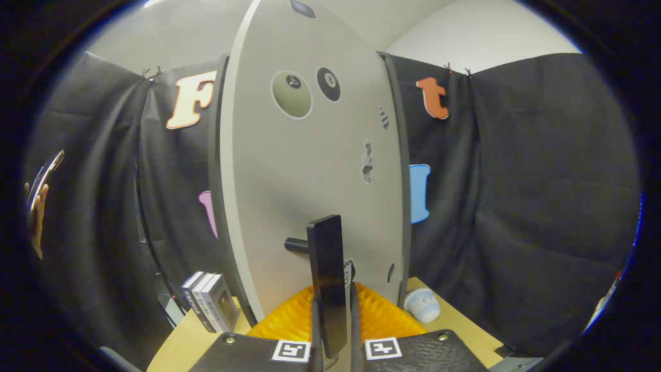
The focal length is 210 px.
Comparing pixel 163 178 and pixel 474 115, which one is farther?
pixel 474 115

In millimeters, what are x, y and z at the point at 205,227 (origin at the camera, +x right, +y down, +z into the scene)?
(-404, 143, 577)

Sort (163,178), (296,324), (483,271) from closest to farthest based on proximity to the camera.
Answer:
(296,324) < (163,178) < (483,271)

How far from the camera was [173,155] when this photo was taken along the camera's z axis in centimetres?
56.0

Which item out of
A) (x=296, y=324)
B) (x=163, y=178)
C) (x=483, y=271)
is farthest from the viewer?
(x=483, y=271)

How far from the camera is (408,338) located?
57 millimetres

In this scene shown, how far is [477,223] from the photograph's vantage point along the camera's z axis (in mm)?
856

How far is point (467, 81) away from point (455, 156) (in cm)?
56.5

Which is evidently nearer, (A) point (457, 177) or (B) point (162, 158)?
(B) point (162, 158)

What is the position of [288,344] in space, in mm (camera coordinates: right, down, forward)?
(-17, 69, 57)

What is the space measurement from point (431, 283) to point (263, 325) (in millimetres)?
1114

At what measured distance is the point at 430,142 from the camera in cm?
86.6

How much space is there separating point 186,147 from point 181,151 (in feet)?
0.079

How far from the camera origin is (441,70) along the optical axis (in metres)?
0.862

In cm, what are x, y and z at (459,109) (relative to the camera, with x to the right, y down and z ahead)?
(64.6, -46.7, 86.6)

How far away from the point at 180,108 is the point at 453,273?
1.516 meters

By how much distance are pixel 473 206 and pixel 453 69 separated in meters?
0.907

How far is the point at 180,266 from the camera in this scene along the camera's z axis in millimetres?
536

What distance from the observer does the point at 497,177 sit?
2.497 ft

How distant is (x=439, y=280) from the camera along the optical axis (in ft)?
2.958

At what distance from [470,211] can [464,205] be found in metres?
0.051

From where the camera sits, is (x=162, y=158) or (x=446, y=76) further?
(x=446, y=76)

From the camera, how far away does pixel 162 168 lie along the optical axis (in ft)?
1.795
